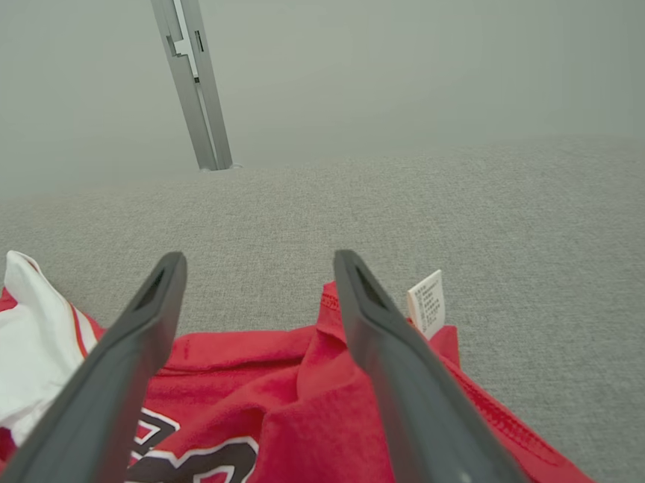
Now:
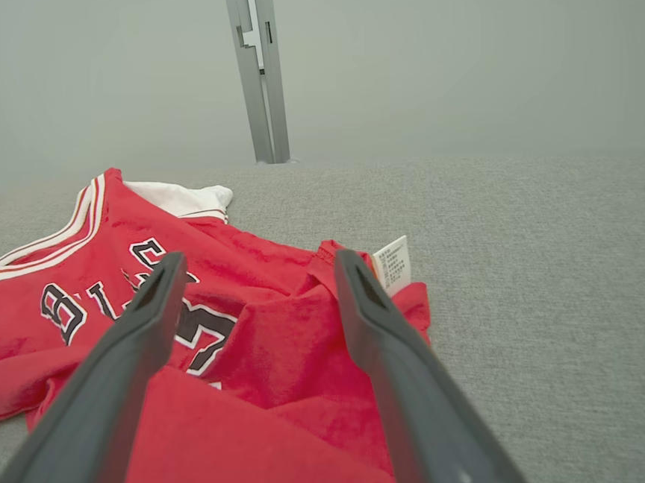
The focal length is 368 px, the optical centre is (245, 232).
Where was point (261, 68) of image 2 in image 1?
[196, 77]
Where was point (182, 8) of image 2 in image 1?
[110, 19]
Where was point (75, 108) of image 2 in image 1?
[7, 124]
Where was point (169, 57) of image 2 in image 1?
[100, 67]
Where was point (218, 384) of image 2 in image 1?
hidden
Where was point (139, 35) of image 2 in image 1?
[67, 47]
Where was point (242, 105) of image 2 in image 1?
[180, 113]
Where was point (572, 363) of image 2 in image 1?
[464, 343]
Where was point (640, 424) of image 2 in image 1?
[523, 396]
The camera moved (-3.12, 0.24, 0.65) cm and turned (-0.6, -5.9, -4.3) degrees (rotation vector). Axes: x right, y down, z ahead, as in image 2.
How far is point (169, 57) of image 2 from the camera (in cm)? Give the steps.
Match in image 1: (100, 67)
Lens distortion: small
Without the rotation = (100, 67) rotated by (0.6, 5.9, 4.3) degrees = (154, 59)
Shift in x = 154 − 169 = -15 px
Pixels from centre = 154 − 245 = -91 px
Depth = (focal length × move right − pixels from centre × move ahead) ÷ shift = (368 × (-3.12) − (-91) × 0.65) ÷ (-15) = (-1148.16 − (-59.15)) ÷ (-15) = -1089.01 ÷ (-15) = 72.6 cm
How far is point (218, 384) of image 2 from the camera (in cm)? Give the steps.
Match in image 1: hidden, so can't triangulate
Depth by eye ≈ 19.8 cm
